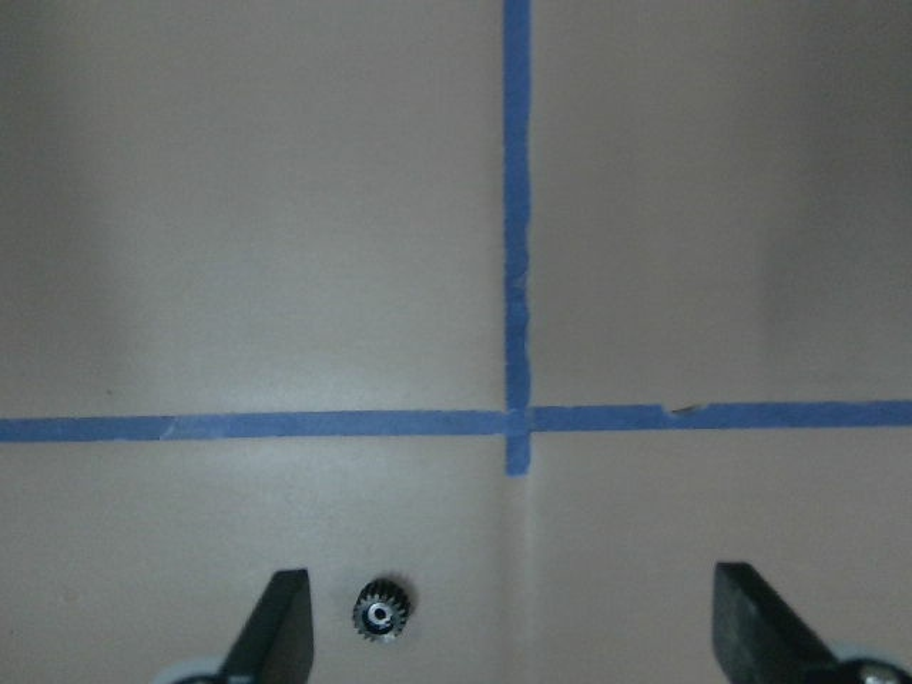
(1) How far apart are the jaw tips and the gear? Report lengths in centimetres.
Solution: 12.5 cm
